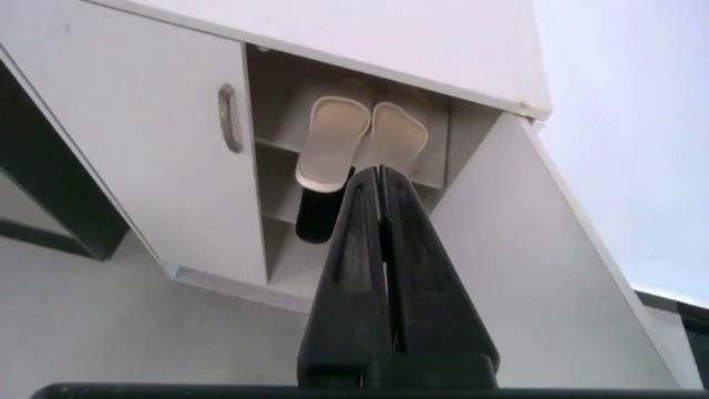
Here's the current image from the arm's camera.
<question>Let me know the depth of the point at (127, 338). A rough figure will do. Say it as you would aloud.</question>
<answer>Ninety-five centimetres</answer>
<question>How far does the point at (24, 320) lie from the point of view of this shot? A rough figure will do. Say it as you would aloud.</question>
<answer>Ninety-five centimetres</answer>
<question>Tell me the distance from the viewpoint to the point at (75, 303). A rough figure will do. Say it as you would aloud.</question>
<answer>Ninety-eight centimetres</answer>
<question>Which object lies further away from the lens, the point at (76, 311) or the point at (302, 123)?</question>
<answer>The point at (76, 311)</answer>
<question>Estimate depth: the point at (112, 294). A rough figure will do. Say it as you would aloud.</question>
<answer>One hundred centimetres</answer>
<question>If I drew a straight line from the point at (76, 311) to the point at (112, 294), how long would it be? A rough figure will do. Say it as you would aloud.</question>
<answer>Nine centimetres</answer>
